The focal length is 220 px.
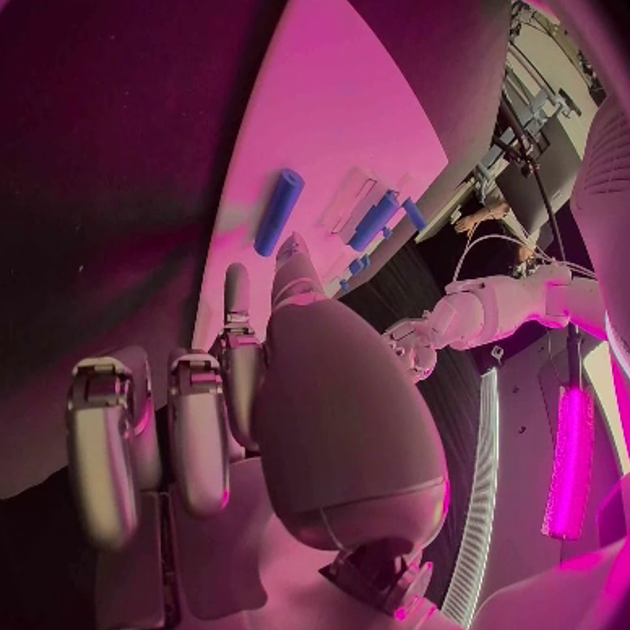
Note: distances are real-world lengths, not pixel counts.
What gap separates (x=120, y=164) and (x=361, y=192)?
162 millimetres

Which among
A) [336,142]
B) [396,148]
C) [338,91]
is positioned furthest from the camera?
[396,148]

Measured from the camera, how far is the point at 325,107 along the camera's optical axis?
97 mm

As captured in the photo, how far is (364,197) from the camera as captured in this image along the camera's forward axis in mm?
181

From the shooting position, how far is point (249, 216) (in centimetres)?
12.4

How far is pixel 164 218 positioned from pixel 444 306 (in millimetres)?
447

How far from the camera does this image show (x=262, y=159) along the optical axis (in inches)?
3.86

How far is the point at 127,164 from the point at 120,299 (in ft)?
0.229

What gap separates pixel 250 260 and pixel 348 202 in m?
0.089

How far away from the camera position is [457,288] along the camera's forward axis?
1.284 feet

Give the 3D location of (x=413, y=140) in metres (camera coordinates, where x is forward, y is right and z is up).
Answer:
(0.181, 0.100, 0.135)

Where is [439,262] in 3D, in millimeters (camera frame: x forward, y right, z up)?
(2244, 1395, 473)

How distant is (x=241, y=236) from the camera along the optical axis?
132mm

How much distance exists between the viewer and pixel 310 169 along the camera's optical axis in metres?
0.129

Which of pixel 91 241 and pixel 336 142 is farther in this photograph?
pixel 336 142

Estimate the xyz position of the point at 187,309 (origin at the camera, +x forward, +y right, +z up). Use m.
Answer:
(0.154, -0.101, 0.004)

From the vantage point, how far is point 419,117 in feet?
0.512

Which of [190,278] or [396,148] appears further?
[396,148]

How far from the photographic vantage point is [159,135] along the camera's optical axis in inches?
2.25

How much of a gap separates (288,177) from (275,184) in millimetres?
14

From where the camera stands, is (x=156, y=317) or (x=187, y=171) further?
(x=156, y=317)

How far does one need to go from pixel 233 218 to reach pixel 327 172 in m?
0.072

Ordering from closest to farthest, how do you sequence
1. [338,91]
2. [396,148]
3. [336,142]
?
[338,91] → [336,142] → [396,148]
